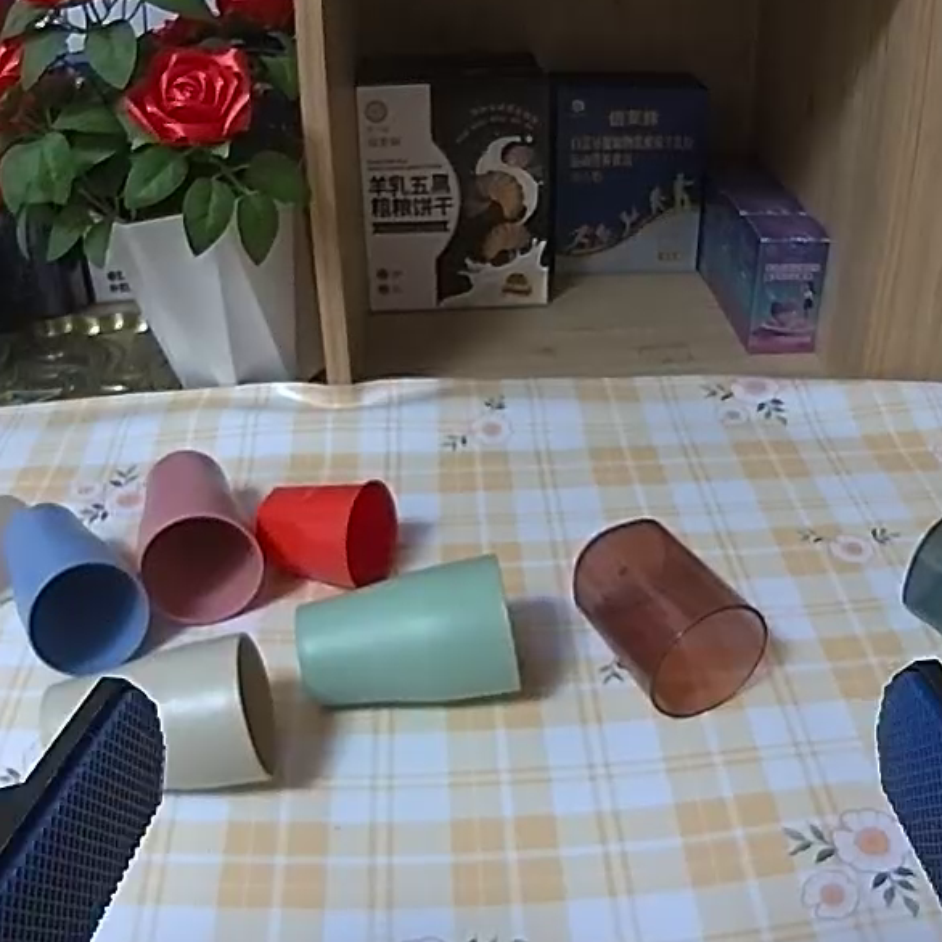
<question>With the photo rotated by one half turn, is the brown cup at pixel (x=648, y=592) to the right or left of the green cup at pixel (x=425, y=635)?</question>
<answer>left</answer>
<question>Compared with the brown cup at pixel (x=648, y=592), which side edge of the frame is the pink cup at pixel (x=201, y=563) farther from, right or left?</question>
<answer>right</answer>
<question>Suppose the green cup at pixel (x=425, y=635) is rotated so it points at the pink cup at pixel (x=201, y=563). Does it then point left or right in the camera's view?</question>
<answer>left</answer>
